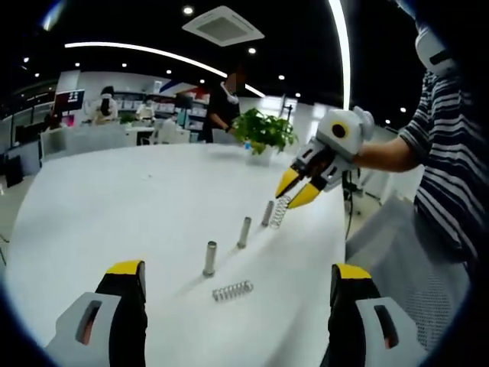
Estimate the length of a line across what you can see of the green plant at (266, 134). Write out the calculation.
Real span ≈ 32.0 cm
Endpoints: (244, 112), (282, 150)
Span in pixels = sqrt((282 - 244)^2 + (150 - 112)^2) = 54 px
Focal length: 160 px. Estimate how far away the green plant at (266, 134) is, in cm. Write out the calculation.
Distance = focal length * real span / span in pixels = 160 * 32.0 / 54 = 94.8 cm
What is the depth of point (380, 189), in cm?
339.5
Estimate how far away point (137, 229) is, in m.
0.242
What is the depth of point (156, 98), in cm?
364.0
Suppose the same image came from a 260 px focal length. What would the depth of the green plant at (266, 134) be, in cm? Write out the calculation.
Distance = focal length * real span / span in pixels = 260 * 32.0 / 54 = 154.1 cm
